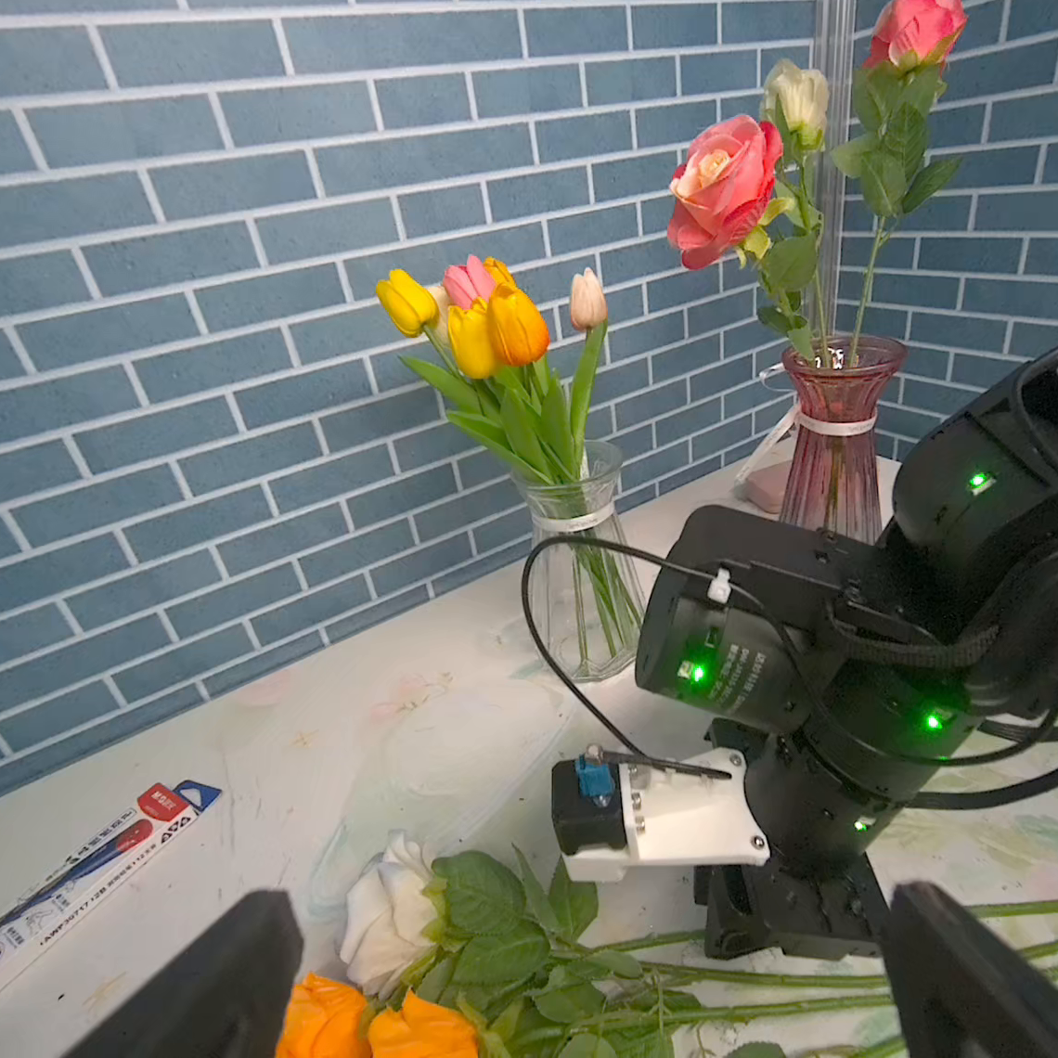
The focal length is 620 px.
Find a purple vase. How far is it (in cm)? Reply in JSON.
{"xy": [833, 480], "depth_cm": 55.6}
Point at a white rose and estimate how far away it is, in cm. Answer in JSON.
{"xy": [388, 905], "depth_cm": 32.7}
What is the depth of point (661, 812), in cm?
27.5
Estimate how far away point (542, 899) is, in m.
0.345
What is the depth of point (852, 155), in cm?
54.5
